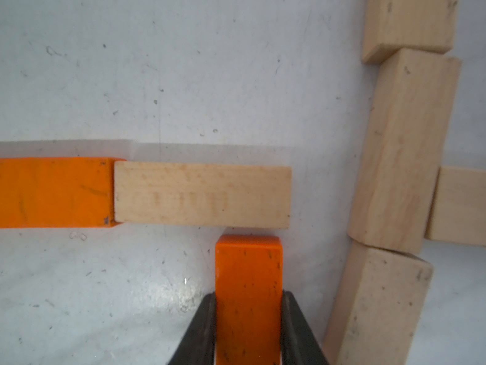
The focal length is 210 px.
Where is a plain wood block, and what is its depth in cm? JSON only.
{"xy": [203, 195], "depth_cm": 8.9}
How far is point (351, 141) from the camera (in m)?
0.10
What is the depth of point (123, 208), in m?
0.09
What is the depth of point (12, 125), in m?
0.10
